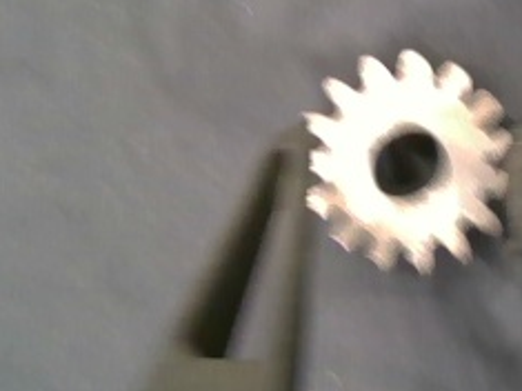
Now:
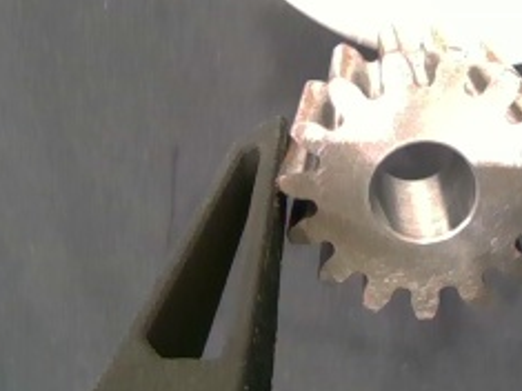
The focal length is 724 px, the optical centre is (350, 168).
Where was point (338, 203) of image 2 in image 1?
moved
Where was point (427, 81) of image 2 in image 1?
moved
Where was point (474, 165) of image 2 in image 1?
moved
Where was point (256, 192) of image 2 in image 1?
on the gripper
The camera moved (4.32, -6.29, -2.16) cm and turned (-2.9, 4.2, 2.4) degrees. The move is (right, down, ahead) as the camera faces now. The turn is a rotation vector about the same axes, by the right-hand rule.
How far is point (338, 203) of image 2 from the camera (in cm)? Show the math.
Same point in image 1: it moved, so can't triangulate
Depth by eye ≈ 10.5 cm
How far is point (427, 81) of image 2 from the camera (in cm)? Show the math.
Same point in image 1: it moved, so can't triangulate
Depth by eye ≈ 10.0 cm
